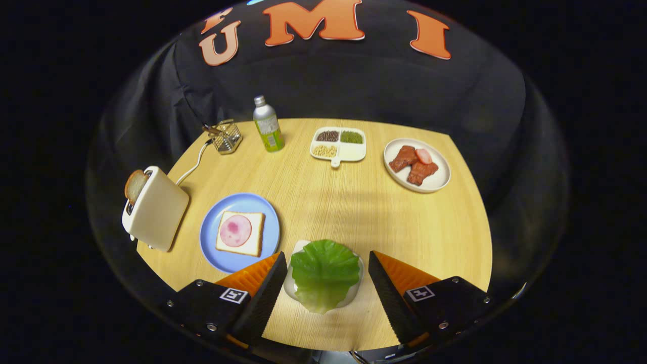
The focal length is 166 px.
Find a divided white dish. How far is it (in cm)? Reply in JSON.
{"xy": [338, 144], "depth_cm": 47.2}
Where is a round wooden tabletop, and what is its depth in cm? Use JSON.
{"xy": [353, 212], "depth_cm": 34.8}
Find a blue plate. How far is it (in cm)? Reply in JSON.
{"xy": [241, 202], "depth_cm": 35.6}
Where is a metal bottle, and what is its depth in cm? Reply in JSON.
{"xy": [267, 124], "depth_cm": 39.7}
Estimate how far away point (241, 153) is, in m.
0.51
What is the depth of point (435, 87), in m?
0.35
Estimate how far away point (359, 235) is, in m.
0.32
